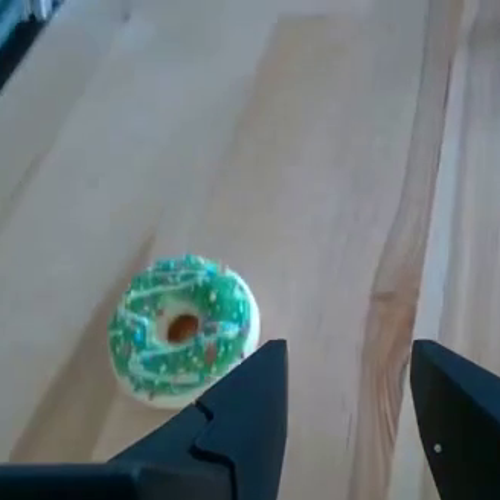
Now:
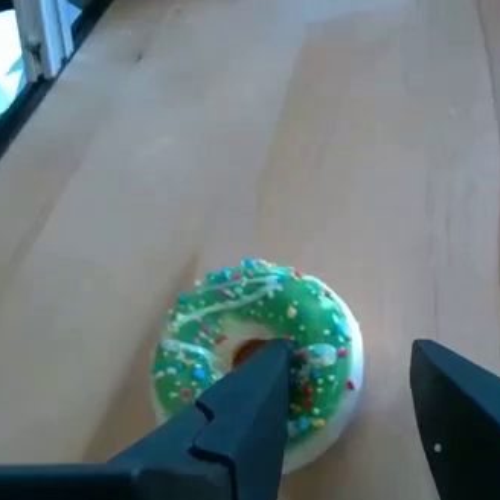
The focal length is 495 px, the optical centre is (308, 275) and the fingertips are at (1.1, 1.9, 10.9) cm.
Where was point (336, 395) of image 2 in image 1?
[229, 360]
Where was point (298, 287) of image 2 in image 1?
[221, 281]
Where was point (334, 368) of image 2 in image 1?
[234, 341]
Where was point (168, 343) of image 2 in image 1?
[121, 311]
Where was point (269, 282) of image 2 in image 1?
[200, 274]
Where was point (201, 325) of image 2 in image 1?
[147, 301]
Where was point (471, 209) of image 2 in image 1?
[367, 233]
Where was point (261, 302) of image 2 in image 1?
[192, 288]
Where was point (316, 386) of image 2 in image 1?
[218, 351]
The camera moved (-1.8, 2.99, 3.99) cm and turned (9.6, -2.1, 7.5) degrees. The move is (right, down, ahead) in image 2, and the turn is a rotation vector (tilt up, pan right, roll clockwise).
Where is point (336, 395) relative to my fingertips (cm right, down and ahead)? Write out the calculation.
Match in image 1: (229, 360)
Lens distortion: small
With the camera's turn undone = (229, 360) rotated by (-9.6, 2.1, -7.5) degrees = (262, 457)
Parallax in x = 262 − 336 = -74 px
Pixels from centre = 262 − 308 = -46 px
Depth = (focal length × move right − pixels from centre × move ahead) ÷ parallax = (495 × (-1.8) − (-46) × 3.99) ÷ (-74) = (-891 − (-183.54)) ÷ (-74) = -707.46 ÷ (-74) = 9.6 cm
Right of the camera = (x − centre x) × depth ÷ focal length = (336 − 308) × 9.6 ÷ 495 = 0.5 cm
Down from the camera = (y − centre y) × depth ÷ focal length = (395 − 275) × 9.6 ÷ 495 = 2.3 cm
Offset = (right, down, depth) − fingertips = (0.5, 2.3, 9.6) − (1.1, 1.9, 10.9) = (-0.6, 0.4, -1.3) cm
Between the fingers? yes
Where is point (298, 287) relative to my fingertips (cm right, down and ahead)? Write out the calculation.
Match in image 1: (221, 281)
Lens distortion: small
With the camera's turn undone = (221, 281) rotated by (-9.6, 2.1, -7.5) degrees = (245, 375)
Parallax in y = 375 − 287 = 88 px
Pixels from centre = 375 − 275 = 100 px
Depth = (focal length × move down − pixels from centre × move ahead) ÷ parallax = (495 × 2.99 − 100 × 3.99) ÷ 88 = (1480.05 − 399) ÷ 88 = 1081.05 ÷ 88 = 12.3 cm
Right of the camera = (x − centre x) × depth ÷ focal length = (298 − 308) × 12.3 ÷ 495 = -0.2 cm
Down from the camera = (y − centre y) × depth ÷ focal length = (287 − 275) × 12.3 ÷ 495 = 0.3 cm
Offset = (right, down, depth) − fingertips = (-0.2, 0.3, 12.3) − (1.1, 1.9, 10.9) = (-1.3, -1.6, 1.4) cm
Between the fingers? no
